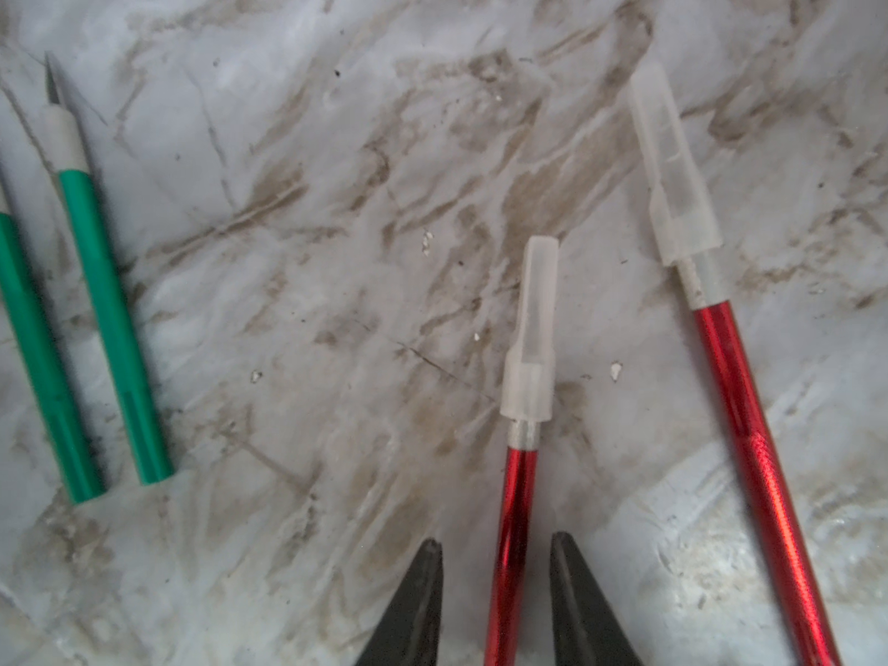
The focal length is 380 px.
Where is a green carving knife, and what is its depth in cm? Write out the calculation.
Location: (61, 128)
Opposite edges: (46, 77), (158, 481)
Span in the image = √((158 − 46)² + (481 − 77)²) = 419 px
Real span ≈ 12.6 cm
Depth = focal length × real span ÷ span in the image = 380 × 12.6 ÷ 419 = 11.4 cm
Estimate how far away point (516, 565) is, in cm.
9.3
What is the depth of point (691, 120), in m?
0.088
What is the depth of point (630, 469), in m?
0.092
